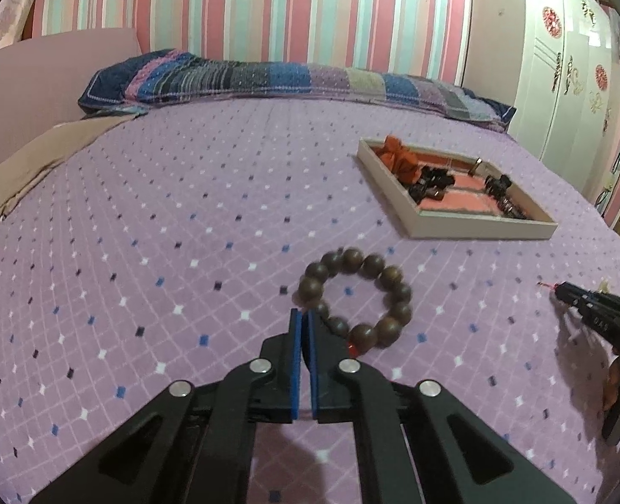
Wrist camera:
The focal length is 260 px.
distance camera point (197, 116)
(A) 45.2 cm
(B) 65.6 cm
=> (B) 65.6 cm
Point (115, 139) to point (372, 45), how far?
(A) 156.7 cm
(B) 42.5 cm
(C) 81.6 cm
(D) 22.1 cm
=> (A) 156.7 cm
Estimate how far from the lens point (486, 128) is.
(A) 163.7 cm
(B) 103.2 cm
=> (B) 103.2 cm
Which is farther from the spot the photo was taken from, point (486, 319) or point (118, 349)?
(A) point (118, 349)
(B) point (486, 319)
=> (B) point (486, 319)
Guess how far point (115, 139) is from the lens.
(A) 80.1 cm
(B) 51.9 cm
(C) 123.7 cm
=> (B) 51.9 cm
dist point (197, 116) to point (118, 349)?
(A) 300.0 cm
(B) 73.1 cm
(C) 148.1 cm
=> (B) 73.1 cm
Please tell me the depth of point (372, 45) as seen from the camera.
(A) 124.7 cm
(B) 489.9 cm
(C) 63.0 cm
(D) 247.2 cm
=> (A) 124.7 cm
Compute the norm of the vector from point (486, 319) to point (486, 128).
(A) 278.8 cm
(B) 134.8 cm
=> (B) 134.8 cm
